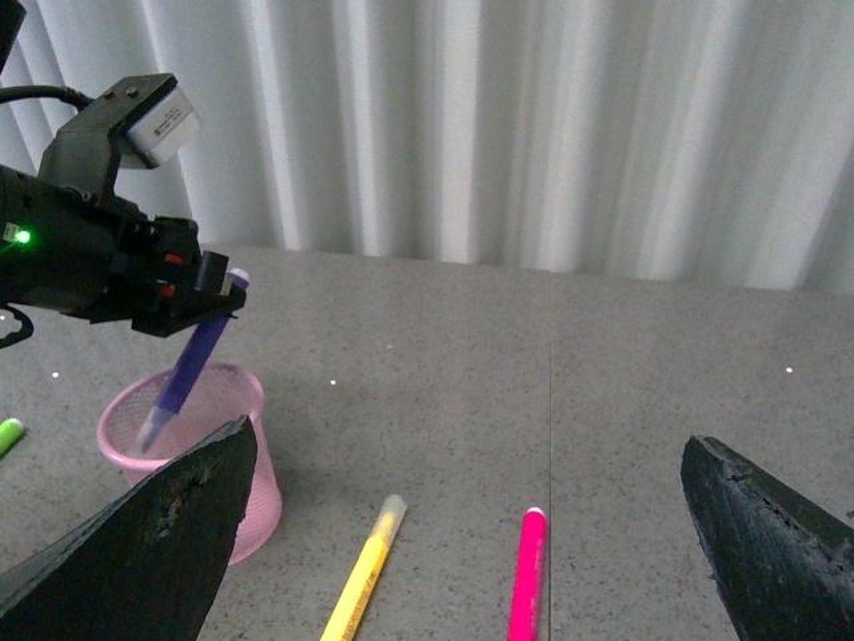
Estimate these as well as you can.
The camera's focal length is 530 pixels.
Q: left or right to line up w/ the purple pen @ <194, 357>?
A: left
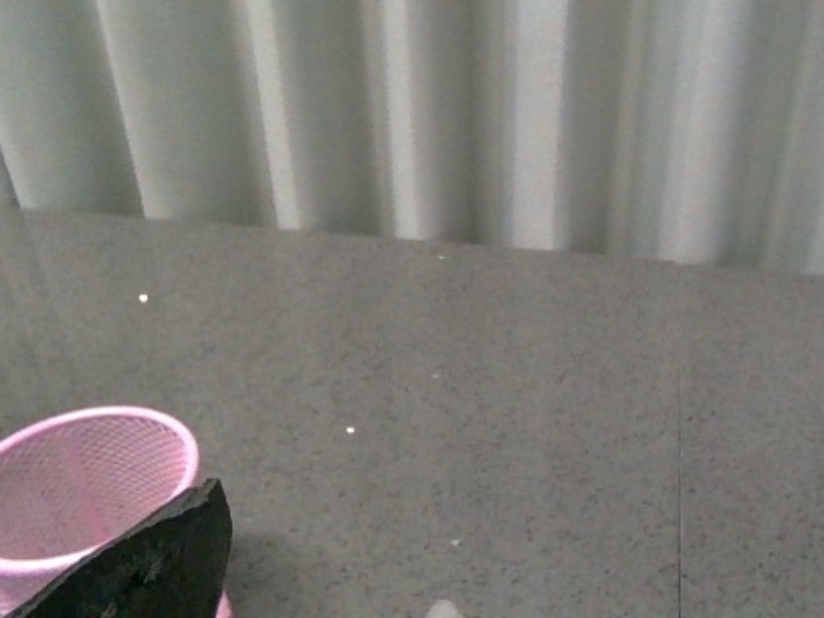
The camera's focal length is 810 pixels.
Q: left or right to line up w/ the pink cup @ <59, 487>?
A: left
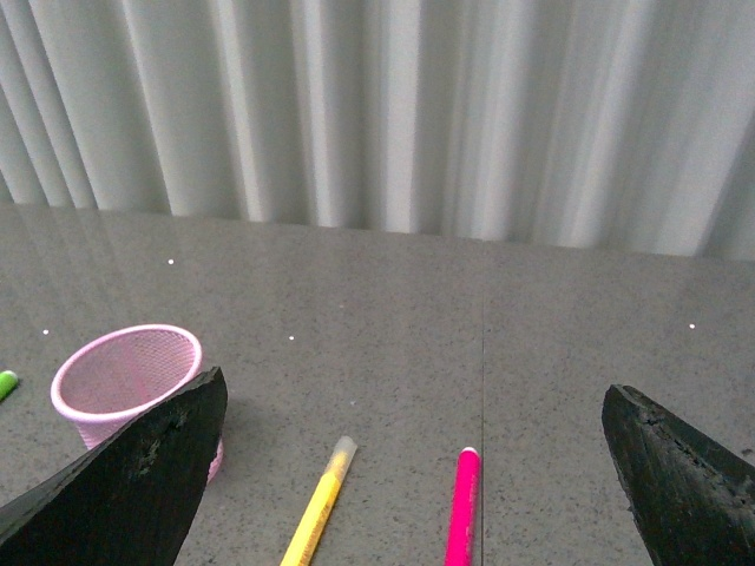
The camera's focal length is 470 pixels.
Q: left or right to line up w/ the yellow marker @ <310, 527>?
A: left
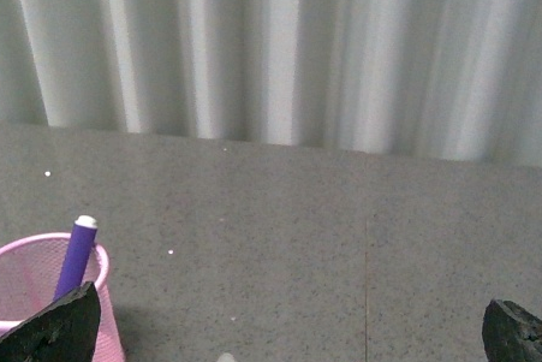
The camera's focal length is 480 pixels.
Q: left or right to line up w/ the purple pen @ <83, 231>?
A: left
